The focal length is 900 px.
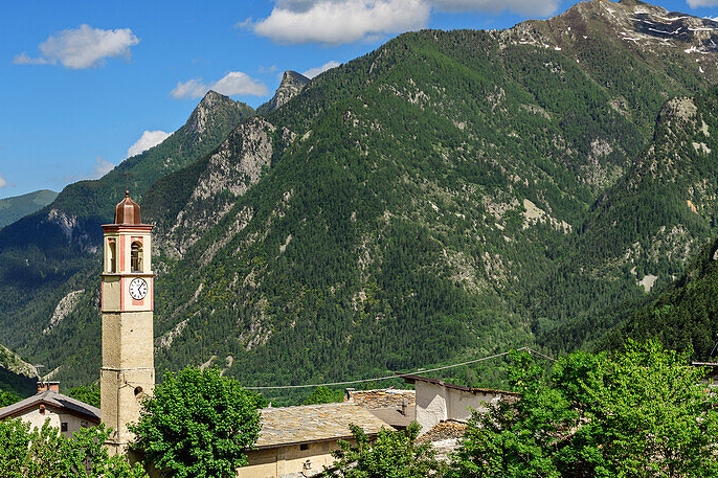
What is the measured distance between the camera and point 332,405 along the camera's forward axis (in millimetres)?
68826

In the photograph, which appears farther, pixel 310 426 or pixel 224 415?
pixel 310 426

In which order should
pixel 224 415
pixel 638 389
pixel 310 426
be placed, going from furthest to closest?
1. pixel 310 426
2. pixel 224 415
3. pixel 638 389

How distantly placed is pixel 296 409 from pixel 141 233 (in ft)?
58.4

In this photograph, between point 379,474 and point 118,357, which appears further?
point 118,357

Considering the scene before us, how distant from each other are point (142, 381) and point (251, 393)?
21.8ft

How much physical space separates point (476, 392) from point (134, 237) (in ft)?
79.2

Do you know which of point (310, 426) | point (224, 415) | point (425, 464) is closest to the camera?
point (425, 464)

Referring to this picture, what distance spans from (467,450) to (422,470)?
16.1 ft

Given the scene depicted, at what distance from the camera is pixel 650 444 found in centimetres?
3372

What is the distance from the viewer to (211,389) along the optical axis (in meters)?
51.1

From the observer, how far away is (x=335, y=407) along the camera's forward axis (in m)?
67.6

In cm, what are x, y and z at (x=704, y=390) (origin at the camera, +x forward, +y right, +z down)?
(3469, 1331, 586)

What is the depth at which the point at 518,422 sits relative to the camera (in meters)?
37.2

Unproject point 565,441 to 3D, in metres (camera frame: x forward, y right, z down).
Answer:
(36.02, 8.28, 8.16)

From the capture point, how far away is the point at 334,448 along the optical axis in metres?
58.9

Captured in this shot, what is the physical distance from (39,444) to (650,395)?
969 inches

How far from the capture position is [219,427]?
50.3 m

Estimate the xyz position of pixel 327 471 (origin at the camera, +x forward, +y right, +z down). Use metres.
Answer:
(45.78, -1.64, 11.92)

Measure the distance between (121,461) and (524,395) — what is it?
17874 millimetres

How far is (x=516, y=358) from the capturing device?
38.4 meters

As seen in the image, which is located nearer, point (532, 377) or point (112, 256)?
point (532, 377)

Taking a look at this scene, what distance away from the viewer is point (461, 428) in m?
54.2
